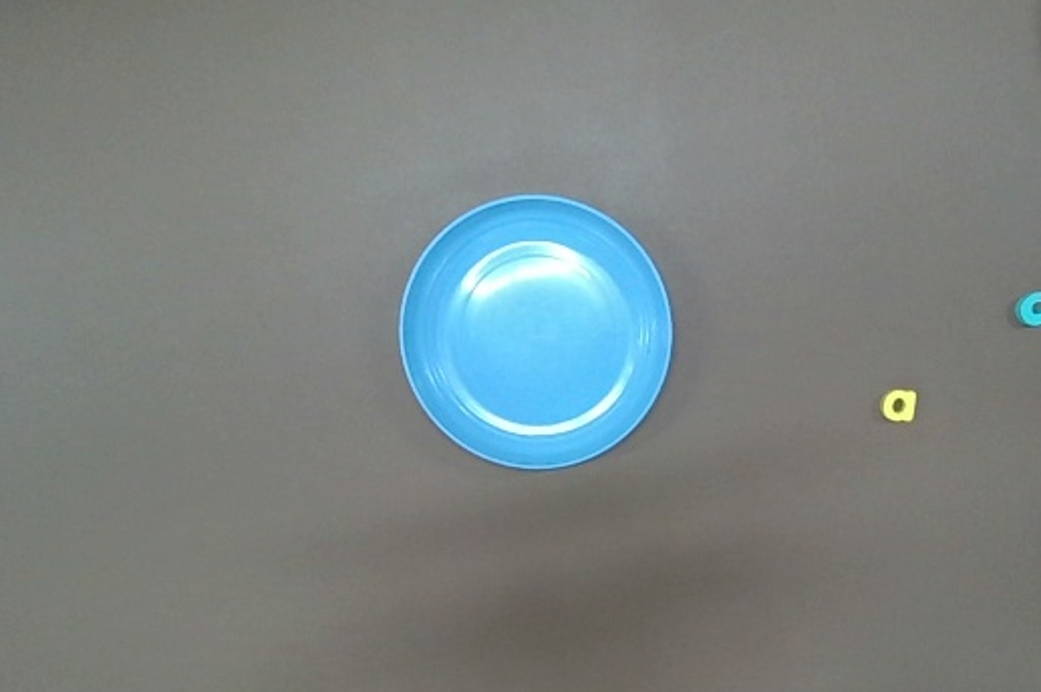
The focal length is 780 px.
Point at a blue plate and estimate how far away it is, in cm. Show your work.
Pixel: (536, 320)
Opposite edges: (536, 196), (536, 467)
Apparent span = 467 − 196 = 271 px
Real span ≈ 19.7 cm
Depth = focal length × real span / apparent span = 780 × 19.7 / 271 = 56.7 cm
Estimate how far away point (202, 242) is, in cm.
56.8
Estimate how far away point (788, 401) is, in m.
0.608
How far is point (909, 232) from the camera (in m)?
0.586
